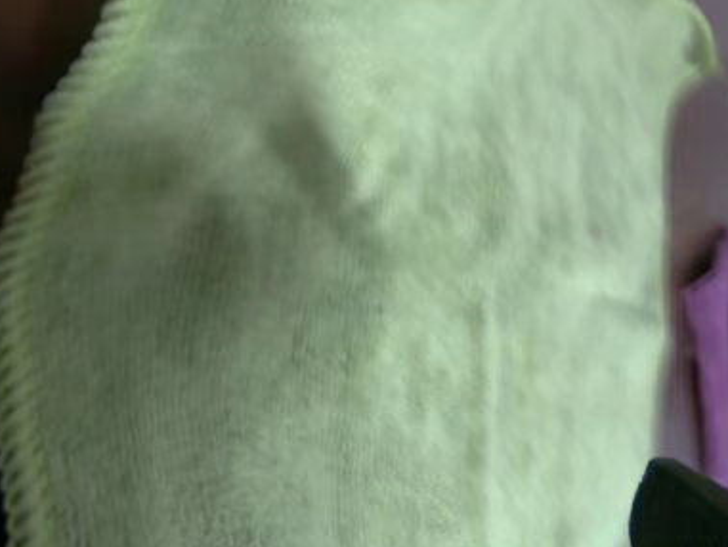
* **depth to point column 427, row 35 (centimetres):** 17.4
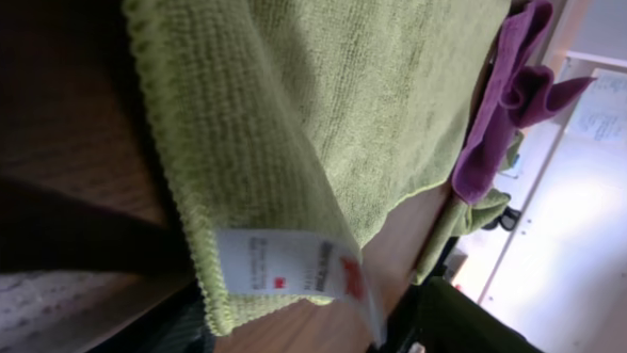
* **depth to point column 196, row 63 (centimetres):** 6.3
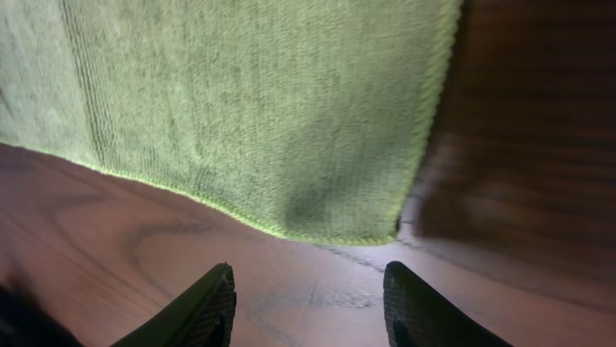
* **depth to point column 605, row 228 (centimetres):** 8.0
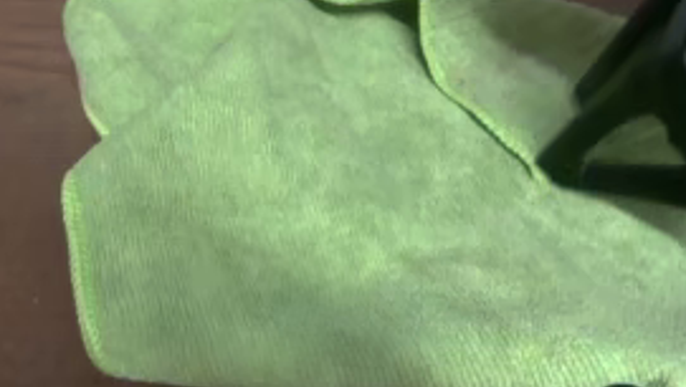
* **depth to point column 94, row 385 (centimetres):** 23.4
